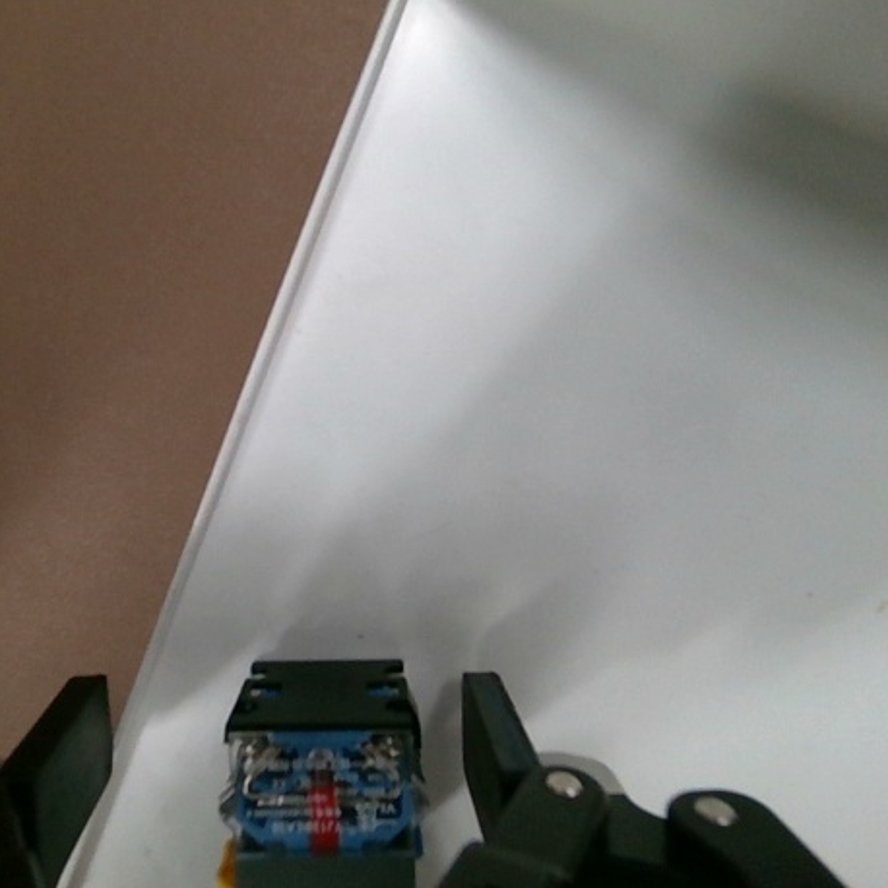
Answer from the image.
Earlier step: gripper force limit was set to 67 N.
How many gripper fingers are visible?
Two
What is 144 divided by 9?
16
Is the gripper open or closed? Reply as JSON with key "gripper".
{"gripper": "open"}
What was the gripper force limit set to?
67 N
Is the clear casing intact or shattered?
Intact
Is the spot seen at (x=324, y=817) less than 1.5 cm from the gripper's fingertips? Reply YES or NO.
NO.
